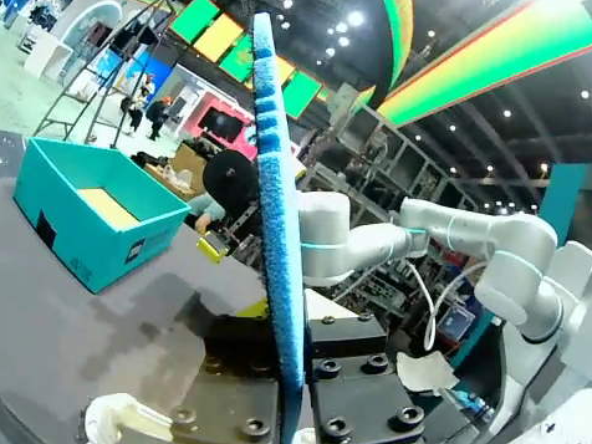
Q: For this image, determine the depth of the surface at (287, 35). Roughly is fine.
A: 5.87 meters
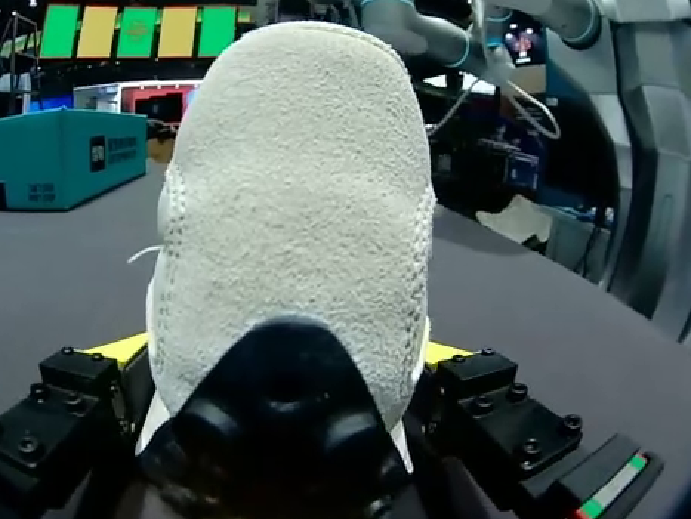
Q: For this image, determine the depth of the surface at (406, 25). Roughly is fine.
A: 0.42 meters
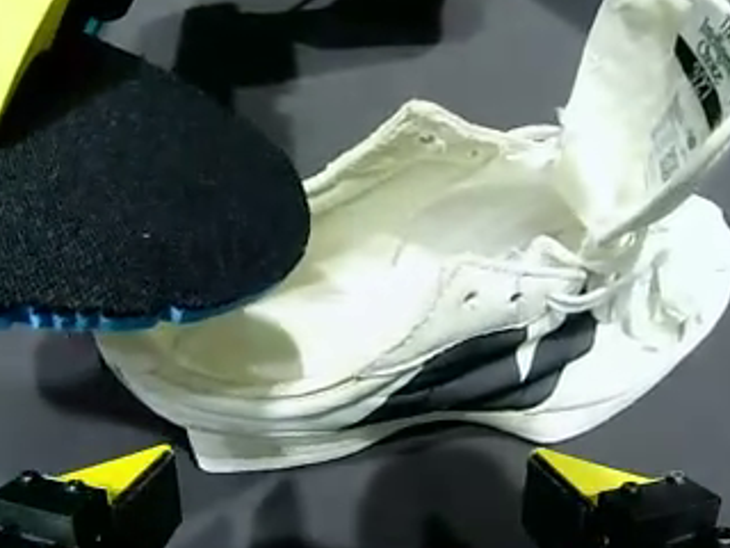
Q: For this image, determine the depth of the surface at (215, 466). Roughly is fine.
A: 0.19 meters
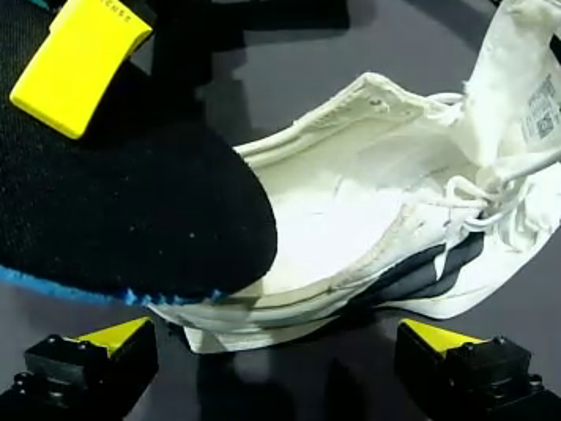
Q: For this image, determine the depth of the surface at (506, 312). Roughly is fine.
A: 0.19 meters
